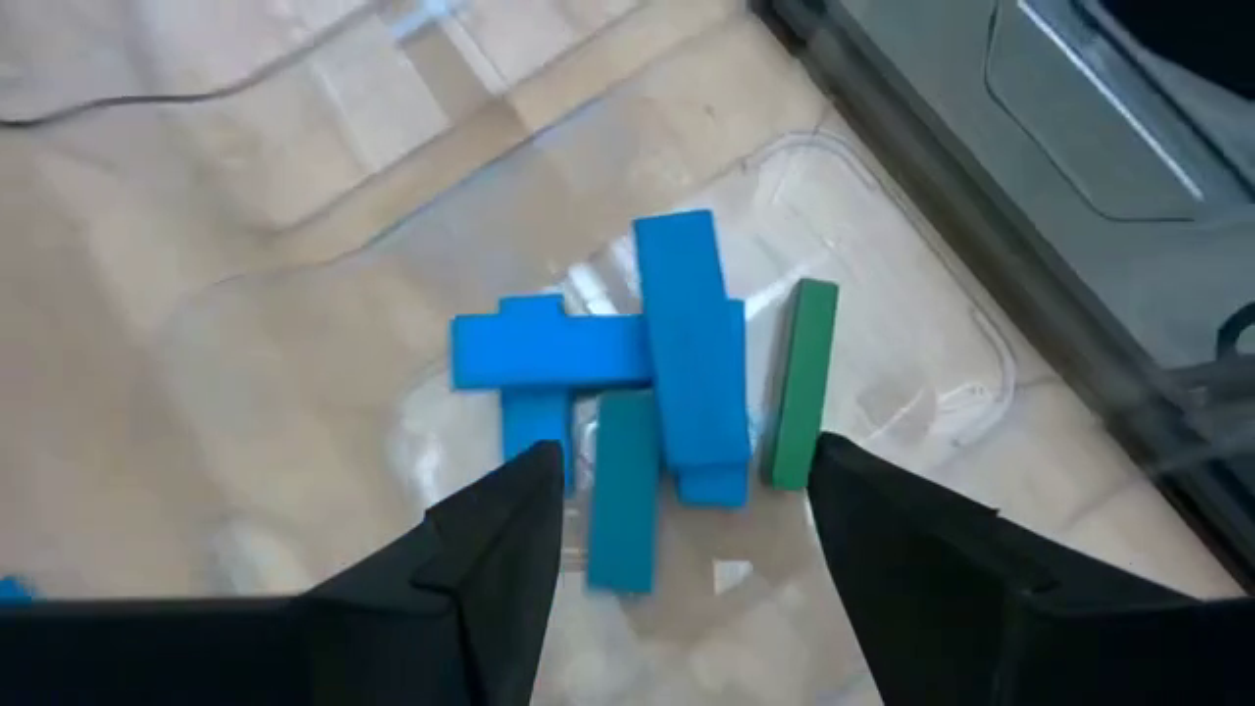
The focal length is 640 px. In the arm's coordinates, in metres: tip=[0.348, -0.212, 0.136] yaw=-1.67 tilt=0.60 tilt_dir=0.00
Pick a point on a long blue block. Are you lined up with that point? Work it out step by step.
Long blue block: pixel (630, 452)
Spot straight below the gripper: (684, 487)
Gap right in the picture: about -0.019 m
Gap up in the picture: about 0.013 m
Picture right, in the arm's axes = (cos(yaw), sin(yaw)) = (cos(-1.67), sin(-1.67)) = (-0.099, -0.995)
Picture up, in the arm's axes = (-sin(yaw), cos(yaw)) = (0.995, -0.099)
Move = gap right * picture right + gap up * picture up = -0.019 * (-0.099, -0.995) + 0.013 * (0.995, -0.099) = (0.015, 0.018) m
New position = tip + move = (0.348, -0.212) + (0.015, 0.018) = (0.363, -0.194) m
Distance to move = sqrt(0.015^2 + 0.018^2) = 0.023 m
Lined up (within 0.02 m)? 0.023 >= 0.02, so no
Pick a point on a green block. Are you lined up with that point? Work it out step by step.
Green block: pixel (804, 352)
Spot straight below the gripper: (684, 487)
Gap right in the picture: about 0.044 m
Gap up in the picture: about 0.048 m
Picture right, in the arm's axes = (cos(yaw), sin(yaw)) = (cos(-1.67), sin(-1.67)) = (-0.099, -0.995)
Picture up, in the arm's axes = (-sin(yaw), cos(yaw)) = (0.995, -0.099)
Move = gap right * picture right + gap up * picture up = 0.044 * (-0.099, -0.995) + 0.048 * (0.995, -0.099) = (0.043, -0.049) m
New position = tip + move = (0.348, -0.212) + (0.043, -0.049) = (0.391, -0.261) m
Distance to move = sqrt(0.043^2 + (-0.049)^2) = 0.065 m
Lined up (within 0.02 m)? 0.065 >= 0.02, so no
